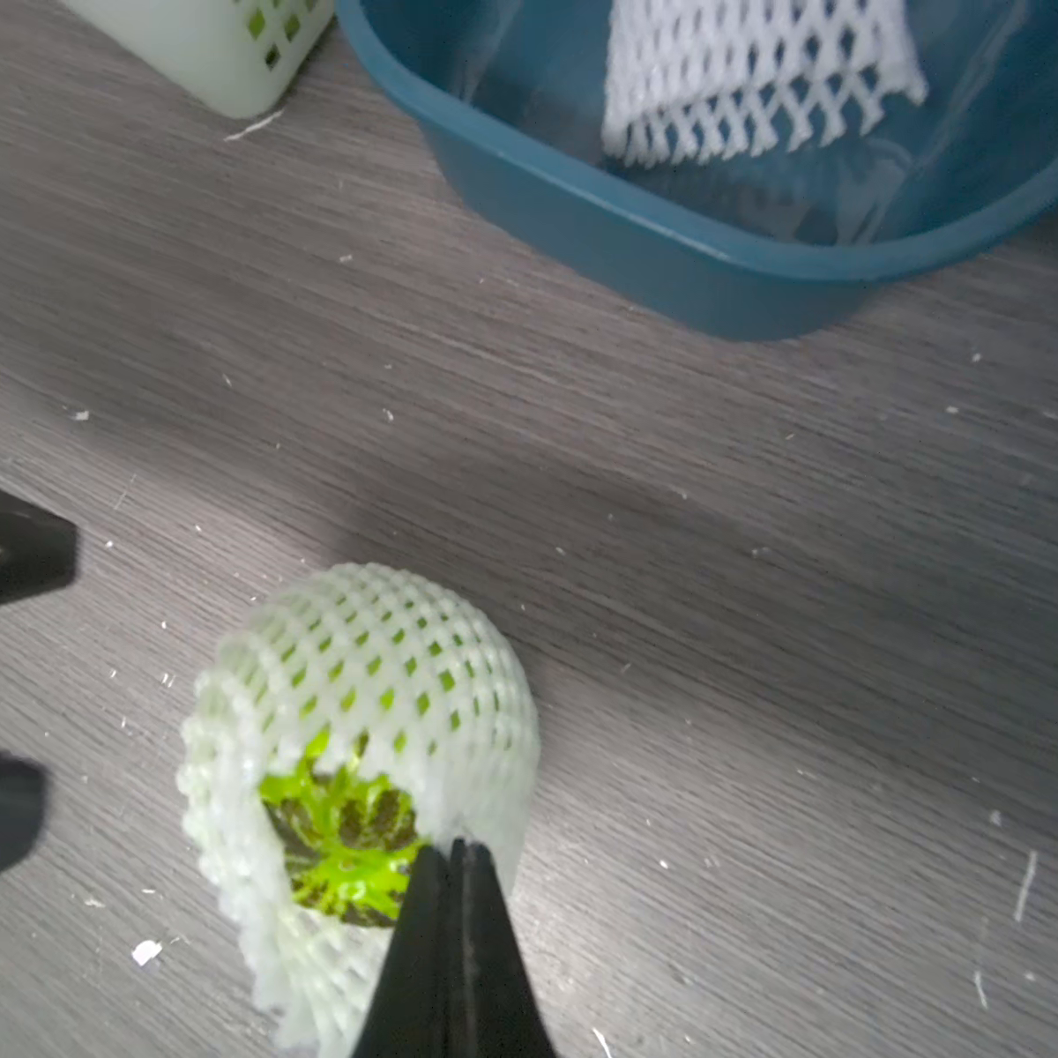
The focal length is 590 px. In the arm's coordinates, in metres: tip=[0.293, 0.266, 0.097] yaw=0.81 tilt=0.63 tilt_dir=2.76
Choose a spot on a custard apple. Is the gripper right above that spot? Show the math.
Custard apple: at (349, 842)
Where the gripper would land: (489, 828)
Error right in the image ≈ -0.023 m
Error up in the image ≈ 0.001 m
Image right, in the arm's axes = (cos(yaw), sin(yaw)) = (cos(0.81), sin(0.81)) = (0.689, 0.724)
Image up, in the arm's axes = (-sin(yaw), cos(yaw)) = (-0.724, 0.689)
Move = error right · image right + error up · image up = -0.023 · (0.689, 0.724) + 0.001 · (-0.724, 0.689) = (-0.017, -0.016) m
New position = tip + move = (0.293, 0.266) + (-0.017, -0.016) = (0.276, 0.250) m
Length of the move = √((-0.017)² + (-0.016)²) = 0.023 m
Lined up (within 0.02 m)? 0.023 ≥ 0.02, so no
